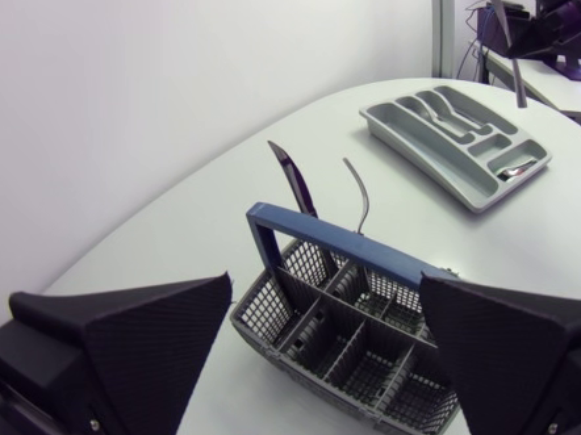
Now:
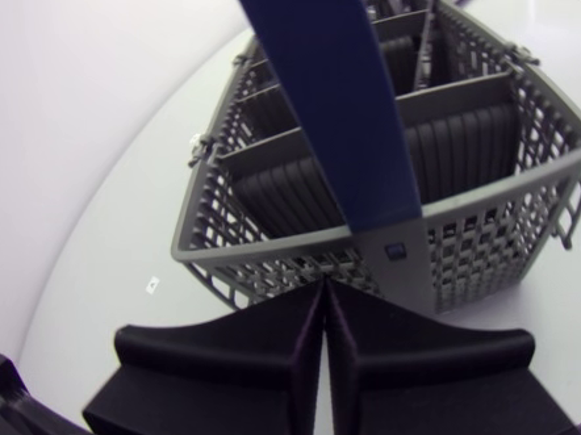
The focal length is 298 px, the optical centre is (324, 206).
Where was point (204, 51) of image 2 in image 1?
[298, 98]
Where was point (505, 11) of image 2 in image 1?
[556, 208]
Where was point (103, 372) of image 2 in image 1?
hidden
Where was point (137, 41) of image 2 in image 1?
[242, 71]
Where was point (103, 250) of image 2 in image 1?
[161, 265]
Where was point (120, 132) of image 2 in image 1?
[200, 149]
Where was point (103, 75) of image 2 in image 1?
[202, 94]
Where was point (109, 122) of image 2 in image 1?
[194, 138]
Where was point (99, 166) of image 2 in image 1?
[172, 172]
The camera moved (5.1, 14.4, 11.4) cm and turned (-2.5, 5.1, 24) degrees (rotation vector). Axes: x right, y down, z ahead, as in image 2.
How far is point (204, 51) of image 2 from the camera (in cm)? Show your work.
Same point in image 1: (298, 98)
Lens distortion: too large to triangulate
Depth by eye ≈ 68.3 cm
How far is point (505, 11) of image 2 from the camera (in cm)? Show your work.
Same point in image 1: (556, 208)
Lens distortion: too large to triangulate
Depth by eye ≈ 34.9 cm
